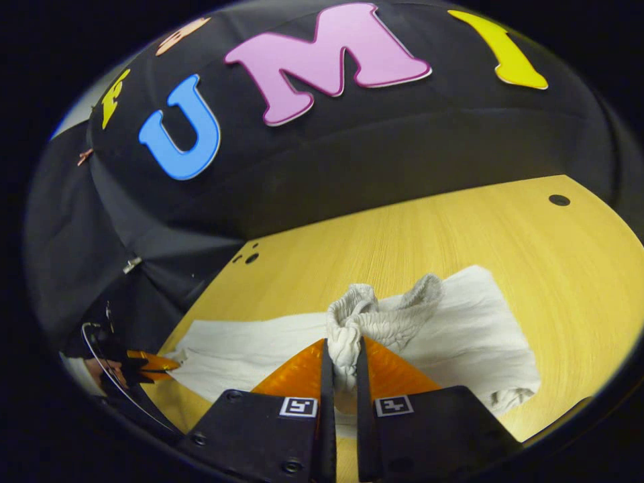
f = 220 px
Looking through the camera, point (490, 129) is about 30.7 cm away.
The distance from the camera to point (335, 121) is 39.4 cm.
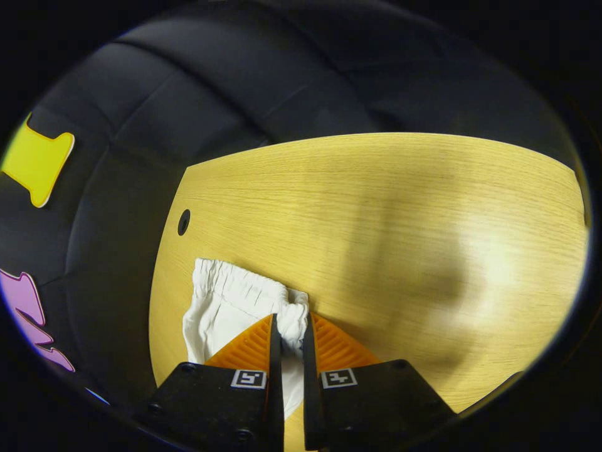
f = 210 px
Looking through the camera, point (267, 338) is about 9.9 cm away.
The distance from the camera to point (182, 123) is 39.2 cm.
